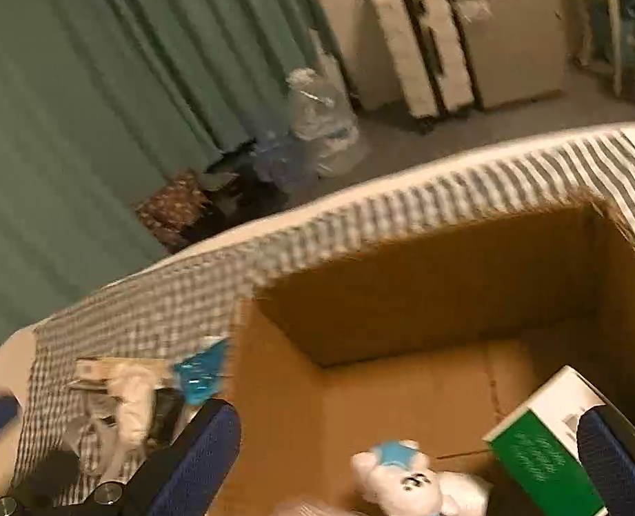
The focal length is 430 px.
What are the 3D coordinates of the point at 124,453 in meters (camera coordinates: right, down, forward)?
(-0.269, 0.245, 0.481)

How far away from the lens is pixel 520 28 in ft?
4.354

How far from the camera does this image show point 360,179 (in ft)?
5.421

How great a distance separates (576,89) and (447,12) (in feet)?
2.232

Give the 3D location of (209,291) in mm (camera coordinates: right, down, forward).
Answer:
(-149, 44, 573)

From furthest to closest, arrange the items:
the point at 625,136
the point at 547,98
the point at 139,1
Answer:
the point at 139,1 → the point at 547,98 → the point at 625,136

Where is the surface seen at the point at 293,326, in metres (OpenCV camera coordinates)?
(-0.020, 0.055, 0.345)

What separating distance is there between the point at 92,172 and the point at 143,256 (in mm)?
398

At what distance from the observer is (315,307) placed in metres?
0.326

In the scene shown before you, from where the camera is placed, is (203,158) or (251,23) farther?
(203,158)

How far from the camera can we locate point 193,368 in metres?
0.471

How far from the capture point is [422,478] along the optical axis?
0.244 meters

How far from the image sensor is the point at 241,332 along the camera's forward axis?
0.293 metres

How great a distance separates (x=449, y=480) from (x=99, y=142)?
179.7 cm

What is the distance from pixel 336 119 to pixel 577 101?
0.991 metres

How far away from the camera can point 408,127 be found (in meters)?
1.769

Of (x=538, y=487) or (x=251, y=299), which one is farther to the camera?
(x=251, y=299)

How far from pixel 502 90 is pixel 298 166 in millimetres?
903

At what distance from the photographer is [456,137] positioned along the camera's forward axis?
1588mm

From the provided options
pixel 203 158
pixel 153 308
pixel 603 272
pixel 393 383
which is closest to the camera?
pixel 603 272

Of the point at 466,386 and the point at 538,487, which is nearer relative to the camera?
the point at 538,487

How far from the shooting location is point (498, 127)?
4.993ft

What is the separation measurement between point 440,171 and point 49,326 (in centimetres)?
77.1
